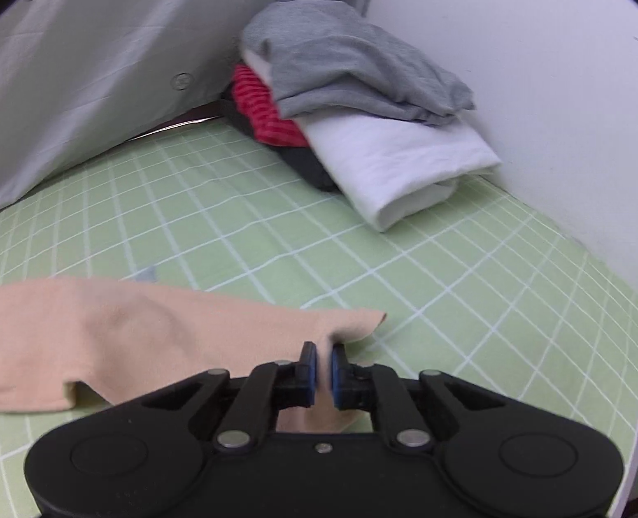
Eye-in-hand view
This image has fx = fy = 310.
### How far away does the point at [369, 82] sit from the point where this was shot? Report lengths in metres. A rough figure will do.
0.25 m.

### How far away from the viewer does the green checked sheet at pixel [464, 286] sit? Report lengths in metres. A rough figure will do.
0.22 m.

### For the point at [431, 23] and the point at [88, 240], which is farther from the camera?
The point at [431, 23].

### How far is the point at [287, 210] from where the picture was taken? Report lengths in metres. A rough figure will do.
0.28 m.

